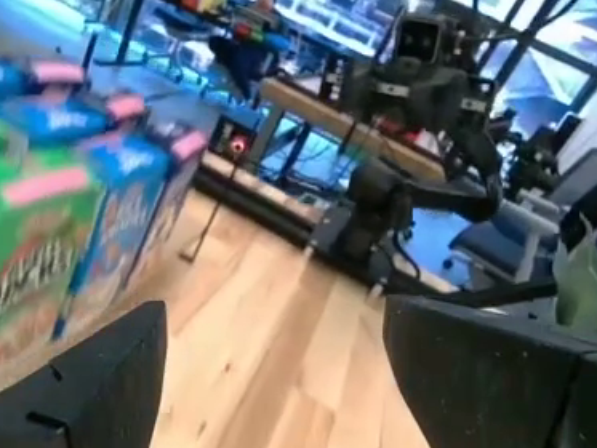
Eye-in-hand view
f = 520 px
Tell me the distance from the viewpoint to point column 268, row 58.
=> 4148 mm
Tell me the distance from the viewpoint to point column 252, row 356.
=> 490 mm
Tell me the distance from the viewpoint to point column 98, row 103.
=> 370 mm
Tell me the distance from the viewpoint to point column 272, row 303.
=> 599 mm
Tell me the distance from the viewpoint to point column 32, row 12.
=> 4311 mm
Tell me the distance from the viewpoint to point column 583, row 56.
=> 4030 mm
